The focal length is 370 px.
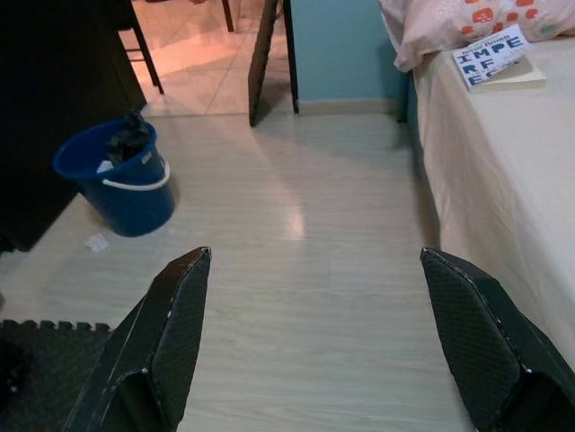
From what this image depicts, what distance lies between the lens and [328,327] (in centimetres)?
87.6

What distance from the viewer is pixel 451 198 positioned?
0.724 meters

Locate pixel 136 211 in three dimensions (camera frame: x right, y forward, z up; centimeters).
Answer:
(-45.7, 110.5, 0.4)

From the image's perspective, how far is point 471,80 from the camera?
72.1 centimetres

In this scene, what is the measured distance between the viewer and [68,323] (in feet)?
3.167

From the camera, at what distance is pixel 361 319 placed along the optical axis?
0.881 metres

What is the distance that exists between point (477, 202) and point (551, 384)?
59.8cm

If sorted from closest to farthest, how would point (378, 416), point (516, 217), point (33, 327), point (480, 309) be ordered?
point (480, 309) < point (516, 217) < point (378, 416) < point (33, 327)

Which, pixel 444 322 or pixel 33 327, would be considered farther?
pixel 33 327

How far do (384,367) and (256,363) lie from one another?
284 millimetres

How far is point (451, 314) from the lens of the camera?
0.304 ft

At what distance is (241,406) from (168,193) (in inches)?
27.25

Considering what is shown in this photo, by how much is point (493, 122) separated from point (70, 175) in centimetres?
99.4

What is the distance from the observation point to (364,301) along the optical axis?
91.4 cm

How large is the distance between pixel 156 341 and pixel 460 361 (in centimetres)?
7.0

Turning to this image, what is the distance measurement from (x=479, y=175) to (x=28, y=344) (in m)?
1.101

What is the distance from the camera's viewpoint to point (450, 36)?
0.853 metres

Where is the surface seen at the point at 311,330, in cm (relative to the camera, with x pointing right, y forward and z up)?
(5.6, 87.3, -28.1)

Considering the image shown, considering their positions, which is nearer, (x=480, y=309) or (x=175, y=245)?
(x=480, y=309)

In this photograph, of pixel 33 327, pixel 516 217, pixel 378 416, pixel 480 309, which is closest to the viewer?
pixel 480 309

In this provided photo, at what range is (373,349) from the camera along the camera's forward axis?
82.8cm

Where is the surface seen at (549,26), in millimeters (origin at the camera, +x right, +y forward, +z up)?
(576, 809, 409)

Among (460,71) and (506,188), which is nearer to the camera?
(506,188)
